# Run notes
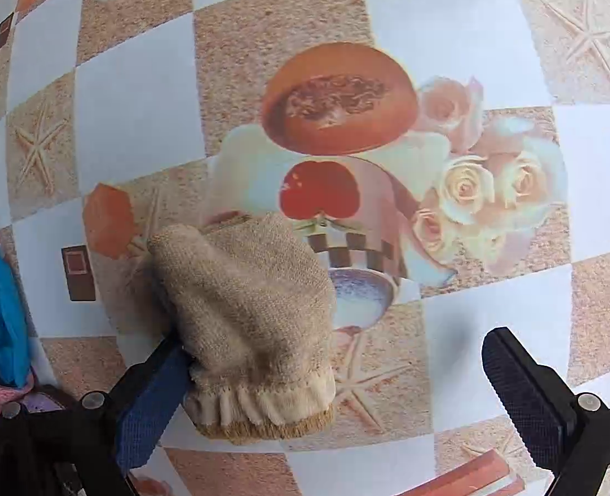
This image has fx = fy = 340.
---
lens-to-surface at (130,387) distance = 7.9 cm
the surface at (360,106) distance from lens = 10.8 cm
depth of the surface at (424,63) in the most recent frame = 10.2 cm
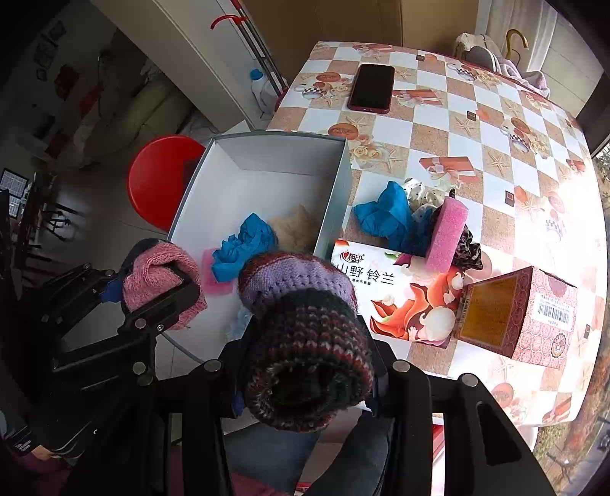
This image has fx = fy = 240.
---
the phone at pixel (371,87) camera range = 35.0 cm
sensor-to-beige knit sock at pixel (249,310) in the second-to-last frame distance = 9.9 cm
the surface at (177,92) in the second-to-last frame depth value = 11.4 cm
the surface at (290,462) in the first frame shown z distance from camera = 13.6 cm
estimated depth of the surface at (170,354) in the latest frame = 102.5 cm
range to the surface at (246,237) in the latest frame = 29.7 cm
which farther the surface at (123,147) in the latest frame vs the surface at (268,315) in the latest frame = The surface at (123,147) in the latest frame
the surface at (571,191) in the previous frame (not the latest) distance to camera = 10.1 cm
